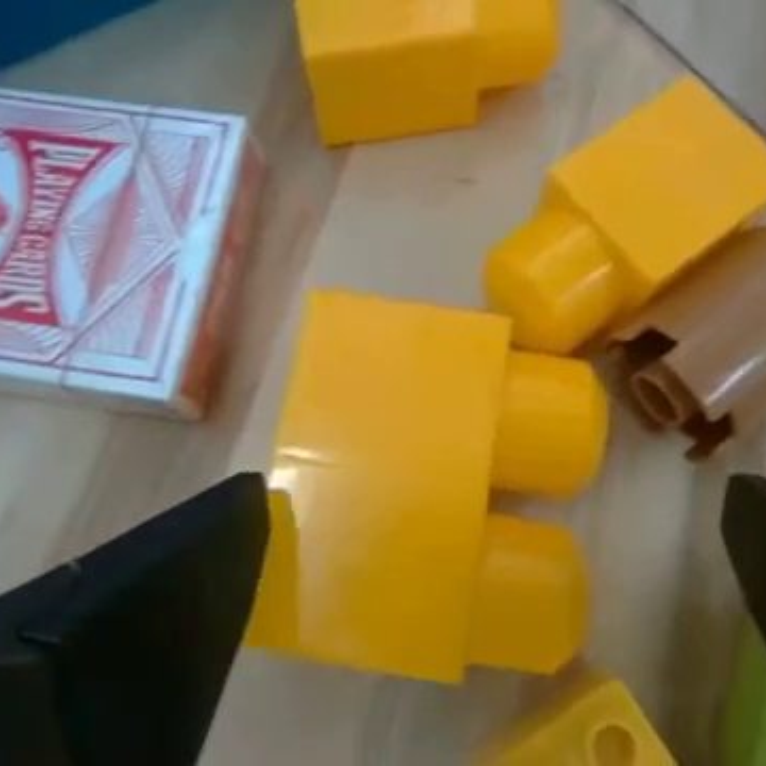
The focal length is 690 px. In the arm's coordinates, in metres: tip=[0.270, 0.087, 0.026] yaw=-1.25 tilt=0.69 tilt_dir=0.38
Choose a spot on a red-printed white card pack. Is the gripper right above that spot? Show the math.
Red-printed white card pack: pixel (18, 243)
Going straight down, the gripper lands at: (503, 514)
Offset right in the picture: about -0.098 m
Offset up in the picture: about 0.058 m
Picture right, in the arm's axes = (cos(yaw), sin(yaw)) = (cos(-1.25), sin(-1.25)) = (0.315, -0.949)
Picture up, in the arm's axes = (-sin(yaw), cos(yaw)) = (0.949, 0.315)
Move = offset right * picture right + offset up * picture up = -0.098 * (0.315, -0.949) + 0.058 * (0.949, 0.315) = (0.024, 0.111) m
New position = tip + move = (0.270, 0.087) + (0.024, 0.111) = (0.294, 0.198) m
Distance to move = sqrt(0.024^2 + 0.111^2) = 0.114 m
Lined up (within 0.02 m)? 0.114 >= 0.02, so no
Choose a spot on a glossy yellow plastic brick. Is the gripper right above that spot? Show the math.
Glossy yellow plastic brick: pixel (675, 177)
Going straight down, the gripper lands at: (503, 514)
Offset right in the picture: about 0.035 m
Offset up in the picture: about 0.064 m
Picture right, in the arm's axes = (cos(yaw), sin(yaw)) = (cos(-1.25), sin(-1.25)) = (0.315, -0.949)
Picture up, in the arm's axes = (-sin(yaw), cos(yaw)) = (0.949, 0.315)
Move = offset right * picture right + offset up * picture up = 0.035 * (0.315, -0.949) + 0.064 * (0.949, 0.315) = (0.072, -0.013) m
New position = tip + move = (0.270, 0.087) + (0.072, -0.013) = (0.342, 0.074) m
Distance to move = sqrt(0.072^2 + (-0.013)^2) = 0.073 m
Lined up (within 0.02 m)? 0.073 >= 0.02, so no
